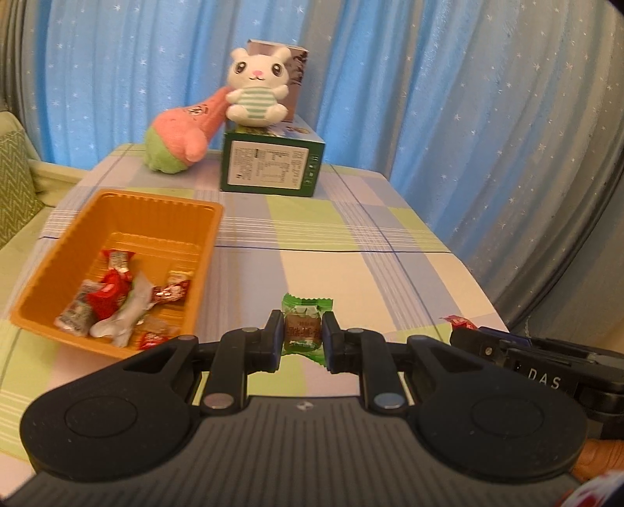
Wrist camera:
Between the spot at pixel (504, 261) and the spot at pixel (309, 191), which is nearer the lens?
spot at pixel (309, 191)
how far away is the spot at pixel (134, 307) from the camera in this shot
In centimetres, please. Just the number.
29.5
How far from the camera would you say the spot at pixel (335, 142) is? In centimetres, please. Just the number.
93.5
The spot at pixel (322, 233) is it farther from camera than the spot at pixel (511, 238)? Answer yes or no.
no
